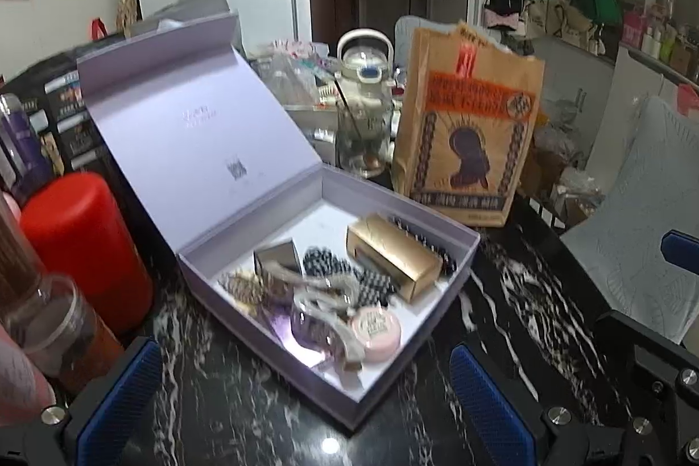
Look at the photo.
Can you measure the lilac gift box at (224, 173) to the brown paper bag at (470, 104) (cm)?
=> roughly 28.3 centimetres
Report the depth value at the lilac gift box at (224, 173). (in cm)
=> roughly 37.7 centimetres
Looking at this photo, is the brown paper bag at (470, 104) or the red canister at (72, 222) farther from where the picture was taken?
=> the brown paper bag
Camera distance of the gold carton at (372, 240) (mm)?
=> roughly 360 millimetres
